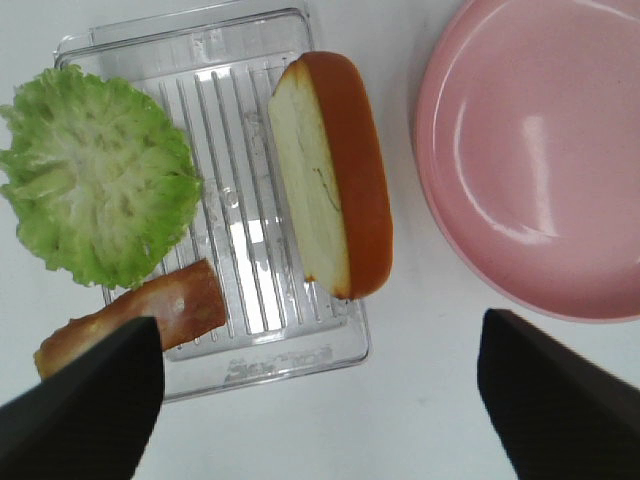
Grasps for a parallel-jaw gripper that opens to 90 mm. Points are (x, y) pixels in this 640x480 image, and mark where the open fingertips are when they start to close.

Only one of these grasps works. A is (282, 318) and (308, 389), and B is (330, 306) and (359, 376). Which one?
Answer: A

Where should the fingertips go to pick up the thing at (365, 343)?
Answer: [[262, 332], [290, 383]]

